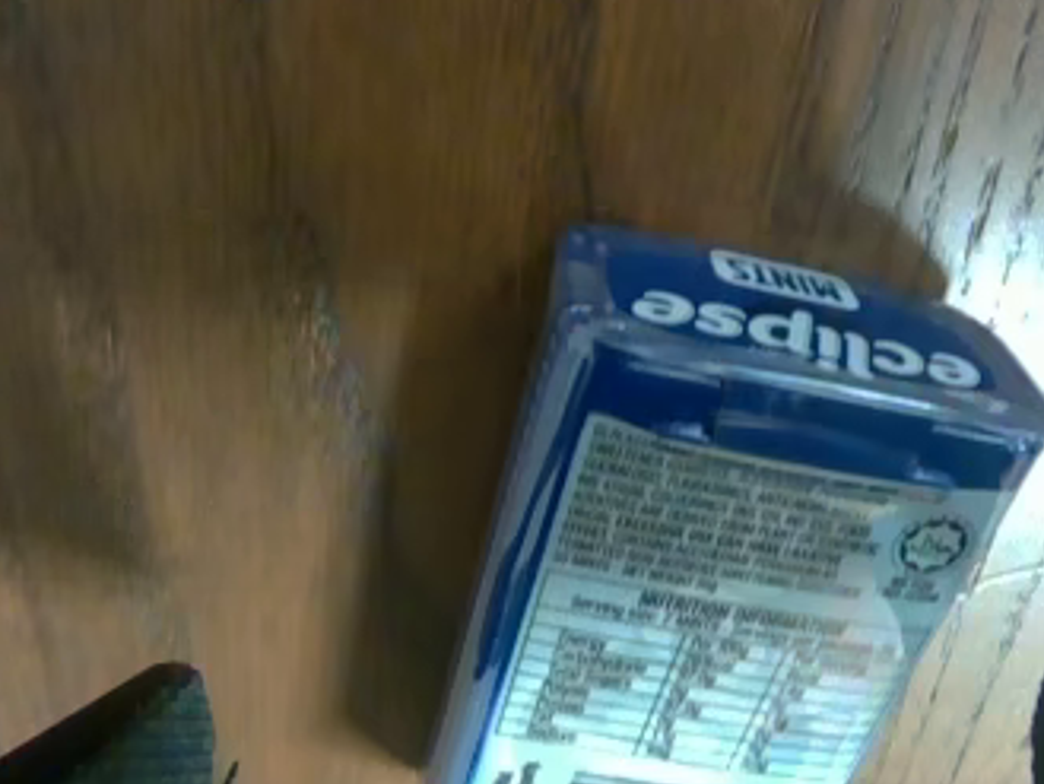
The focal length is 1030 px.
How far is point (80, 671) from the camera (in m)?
0.115
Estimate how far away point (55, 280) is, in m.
0.091
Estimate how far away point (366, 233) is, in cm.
8.9
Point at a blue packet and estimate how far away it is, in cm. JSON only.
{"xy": [785, 423], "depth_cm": 7.2}
